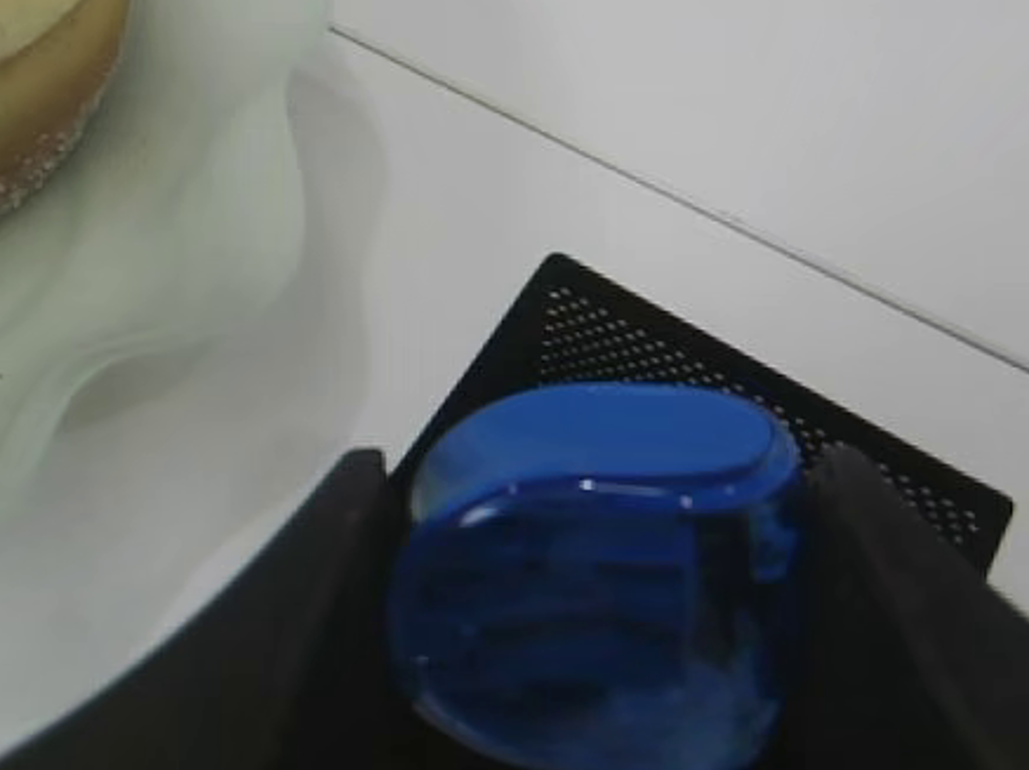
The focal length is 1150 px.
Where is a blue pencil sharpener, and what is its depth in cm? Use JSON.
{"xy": [594, 611], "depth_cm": 10.4}
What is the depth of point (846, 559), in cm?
9.4
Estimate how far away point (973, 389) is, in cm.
28.3
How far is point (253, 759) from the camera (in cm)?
6.8
